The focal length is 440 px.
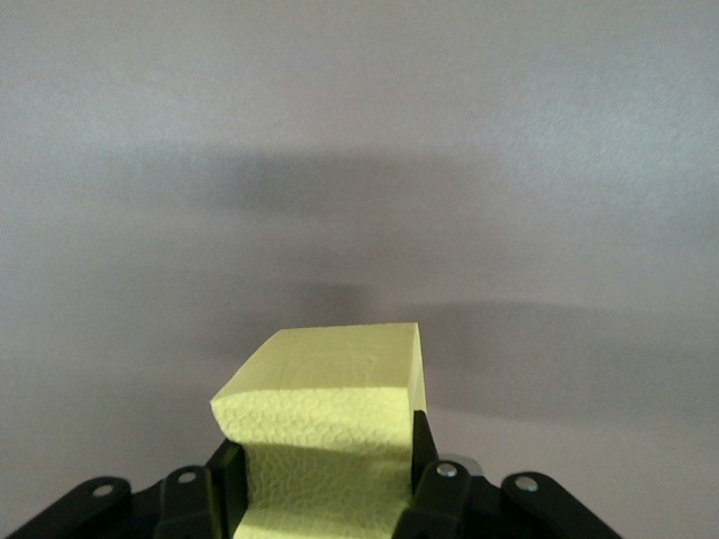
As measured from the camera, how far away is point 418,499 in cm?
9.9

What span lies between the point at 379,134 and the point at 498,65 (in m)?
0.066

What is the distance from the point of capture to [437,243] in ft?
0.769

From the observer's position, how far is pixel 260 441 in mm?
126

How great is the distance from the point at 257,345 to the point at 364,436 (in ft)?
0.543

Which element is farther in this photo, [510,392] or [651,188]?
[510,392]

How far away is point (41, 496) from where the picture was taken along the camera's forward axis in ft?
1.139

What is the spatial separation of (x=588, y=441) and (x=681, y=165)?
0.154 m

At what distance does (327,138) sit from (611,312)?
17.5cm

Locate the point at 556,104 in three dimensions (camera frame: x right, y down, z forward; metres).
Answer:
(0.093, -0.080, 0.207)

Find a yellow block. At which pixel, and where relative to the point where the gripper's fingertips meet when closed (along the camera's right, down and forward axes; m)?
(326, 393), offset (0.001, -0.026, -0.045)

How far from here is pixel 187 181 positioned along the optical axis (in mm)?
255

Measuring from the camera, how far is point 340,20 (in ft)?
0.713

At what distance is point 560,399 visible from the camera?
0.792ft

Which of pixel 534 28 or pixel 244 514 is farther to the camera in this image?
pixel 534 28

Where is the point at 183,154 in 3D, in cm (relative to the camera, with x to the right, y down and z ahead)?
(-10.4, -6.8, 25.2)

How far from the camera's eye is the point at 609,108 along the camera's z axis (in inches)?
7.97
